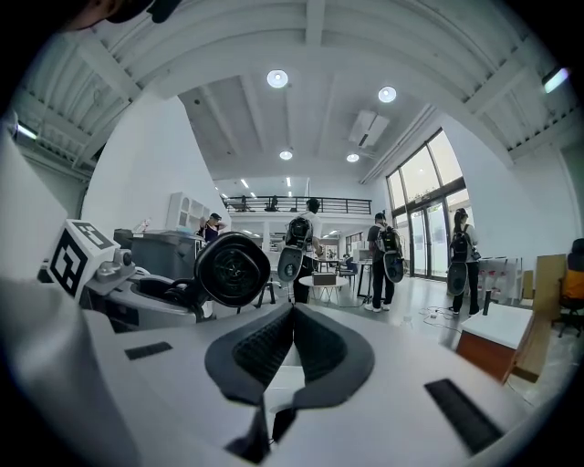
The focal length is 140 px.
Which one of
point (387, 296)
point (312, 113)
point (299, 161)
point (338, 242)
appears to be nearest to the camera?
point (387, 296)

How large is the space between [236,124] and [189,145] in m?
2.480

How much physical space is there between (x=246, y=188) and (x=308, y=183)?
279.5 centimetres

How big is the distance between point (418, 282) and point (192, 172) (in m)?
6.307

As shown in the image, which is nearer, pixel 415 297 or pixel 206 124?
pixel 415 297

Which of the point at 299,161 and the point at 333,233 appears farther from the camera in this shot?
the point at 333,233

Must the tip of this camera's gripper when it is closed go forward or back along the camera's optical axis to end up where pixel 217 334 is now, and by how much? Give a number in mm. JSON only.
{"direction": "back", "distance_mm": 52}

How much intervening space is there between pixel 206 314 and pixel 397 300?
9.708ft

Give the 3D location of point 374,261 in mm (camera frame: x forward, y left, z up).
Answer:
(1977, -1264, -413)

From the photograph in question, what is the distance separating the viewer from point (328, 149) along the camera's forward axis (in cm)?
480.2

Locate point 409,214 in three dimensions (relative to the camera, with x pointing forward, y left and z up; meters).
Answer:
(3.891, -3.930, 0.701)

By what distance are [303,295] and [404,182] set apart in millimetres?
5192

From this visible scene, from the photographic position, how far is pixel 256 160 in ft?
17.279

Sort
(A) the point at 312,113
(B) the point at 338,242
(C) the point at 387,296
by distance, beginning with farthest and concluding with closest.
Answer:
(B) the point at 338,242 > (A) the point at 312,113 > (C) the point at 387,296

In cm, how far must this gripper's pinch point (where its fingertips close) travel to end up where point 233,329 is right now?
5.2

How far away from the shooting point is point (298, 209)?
578.3 cm

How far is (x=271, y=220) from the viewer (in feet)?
18.356

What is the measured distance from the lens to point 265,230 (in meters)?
5.540

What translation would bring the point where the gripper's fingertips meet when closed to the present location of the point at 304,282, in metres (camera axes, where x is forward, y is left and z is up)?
(1.121, -0.098, -0.381)

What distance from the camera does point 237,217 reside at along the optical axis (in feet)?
18.696

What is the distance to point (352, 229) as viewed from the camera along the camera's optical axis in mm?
6223

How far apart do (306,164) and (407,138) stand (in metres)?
3.851

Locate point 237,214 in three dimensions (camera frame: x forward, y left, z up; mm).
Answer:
(5699, 2468, 888)

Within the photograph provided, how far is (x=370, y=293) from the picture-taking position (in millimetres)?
2201

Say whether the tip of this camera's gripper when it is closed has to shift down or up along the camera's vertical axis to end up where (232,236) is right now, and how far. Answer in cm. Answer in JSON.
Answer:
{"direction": "up", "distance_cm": 5.2}

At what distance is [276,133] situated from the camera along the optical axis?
13.835 ft

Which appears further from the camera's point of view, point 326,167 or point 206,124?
point 326,167
